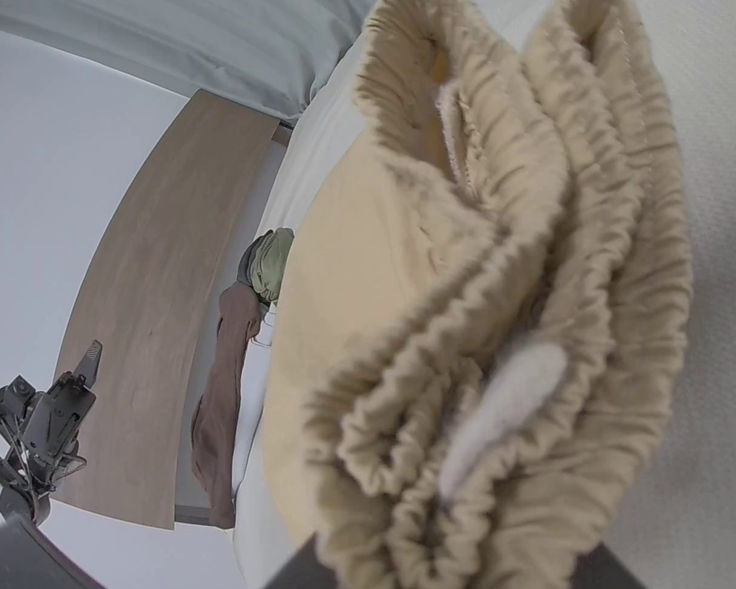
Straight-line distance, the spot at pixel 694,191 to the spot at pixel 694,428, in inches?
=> 2.5 inches
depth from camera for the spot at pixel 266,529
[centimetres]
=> 30.7 centimetres
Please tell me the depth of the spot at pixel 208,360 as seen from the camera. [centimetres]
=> 91.4 centimetres
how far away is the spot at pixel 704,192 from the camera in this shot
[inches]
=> 2.0 inches
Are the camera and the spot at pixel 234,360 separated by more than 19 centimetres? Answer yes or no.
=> yes
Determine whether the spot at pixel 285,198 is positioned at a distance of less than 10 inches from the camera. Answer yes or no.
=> no
